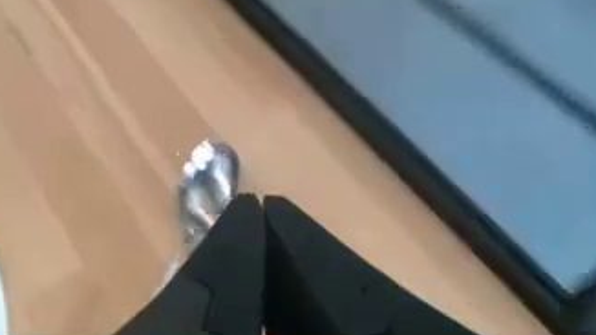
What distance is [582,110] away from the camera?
6.093 ft

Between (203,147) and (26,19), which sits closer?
(203,147)

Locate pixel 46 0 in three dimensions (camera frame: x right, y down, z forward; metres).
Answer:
(-0.244, -0.162, 0.542)

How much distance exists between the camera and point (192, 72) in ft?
1.692

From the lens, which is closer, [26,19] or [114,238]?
[114,238]

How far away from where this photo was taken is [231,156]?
1.505 ft

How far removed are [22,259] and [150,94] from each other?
0.178 metres

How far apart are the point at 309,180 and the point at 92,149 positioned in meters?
0.169

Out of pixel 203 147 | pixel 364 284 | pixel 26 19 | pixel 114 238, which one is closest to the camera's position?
pixel 364 284

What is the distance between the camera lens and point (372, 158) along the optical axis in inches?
18.99

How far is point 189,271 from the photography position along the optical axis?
73 mm

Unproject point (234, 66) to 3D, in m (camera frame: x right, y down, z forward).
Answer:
(-0.058, -0.090, 0.528)

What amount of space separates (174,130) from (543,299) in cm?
28.5

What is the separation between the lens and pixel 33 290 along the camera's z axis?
36.6 centimetres

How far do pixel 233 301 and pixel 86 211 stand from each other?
0.372m

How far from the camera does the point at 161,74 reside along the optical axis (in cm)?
50.8

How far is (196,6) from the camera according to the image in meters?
0.572

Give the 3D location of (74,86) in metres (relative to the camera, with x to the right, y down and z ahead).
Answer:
(-0.191, -0.068, 0.482)

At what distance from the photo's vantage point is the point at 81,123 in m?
0.459

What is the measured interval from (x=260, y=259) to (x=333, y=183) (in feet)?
1.252

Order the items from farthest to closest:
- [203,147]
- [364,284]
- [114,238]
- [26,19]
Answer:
1. [26,19]
2. [203,147]
3. [114,238]
4. [364,284]

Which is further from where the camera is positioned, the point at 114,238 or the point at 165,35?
the point at 165,35

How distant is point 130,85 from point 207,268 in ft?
1.467
